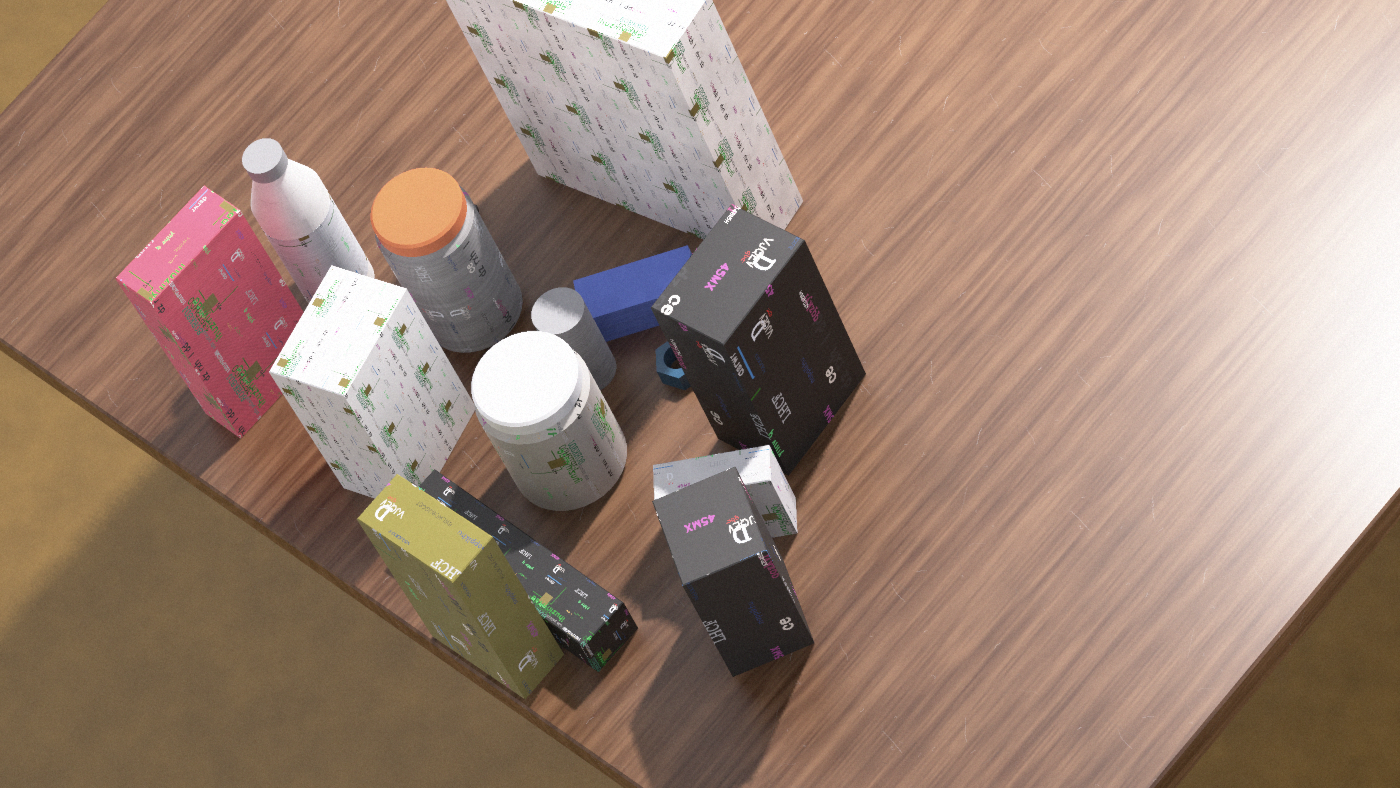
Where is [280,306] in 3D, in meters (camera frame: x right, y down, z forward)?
(-0.301, -0.063, 3.621)

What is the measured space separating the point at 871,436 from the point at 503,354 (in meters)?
0.263

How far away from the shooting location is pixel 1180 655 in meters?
3.363

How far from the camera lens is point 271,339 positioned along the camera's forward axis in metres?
3.632

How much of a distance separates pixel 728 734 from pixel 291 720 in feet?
4.034

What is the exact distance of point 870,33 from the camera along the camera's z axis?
370.2 centimetres

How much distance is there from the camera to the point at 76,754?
463.2cm

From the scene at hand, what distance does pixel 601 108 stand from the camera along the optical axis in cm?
354.4

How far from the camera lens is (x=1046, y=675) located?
11.097 feet

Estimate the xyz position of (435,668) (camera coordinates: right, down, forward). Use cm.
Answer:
(-24.0, 24.9, 457.6)

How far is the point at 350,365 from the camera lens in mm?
3467

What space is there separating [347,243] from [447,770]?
3.182 ft

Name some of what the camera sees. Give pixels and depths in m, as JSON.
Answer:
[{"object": "jar", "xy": [446, 259], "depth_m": 3.546}]

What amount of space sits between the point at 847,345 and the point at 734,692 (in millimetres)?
259

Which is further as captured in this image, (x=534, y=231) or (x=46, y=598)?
(x=46, y=598)

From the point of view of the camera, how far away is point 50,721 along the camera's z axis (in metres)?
4.658

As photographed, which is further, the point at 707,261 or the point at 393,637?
the point at 393,637
